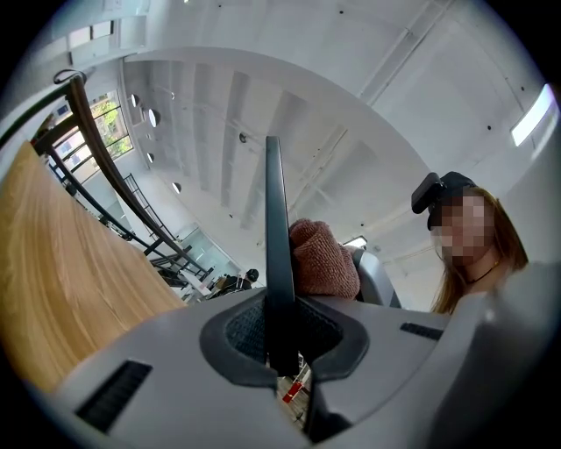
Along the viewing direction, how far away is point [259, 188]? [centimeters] It's about 406.6 centimeters away.
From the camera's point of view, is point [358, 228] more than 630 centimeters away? No
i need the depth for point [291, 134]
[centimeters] Point [291, 134] sits about 242.2 centimeters away.
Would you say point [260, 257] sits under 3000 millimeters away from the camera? No
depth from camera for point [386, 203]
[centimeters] It's 201.0 centimeters away.
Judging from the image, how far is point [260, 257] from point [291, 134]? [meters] Close to 5.538 meters.
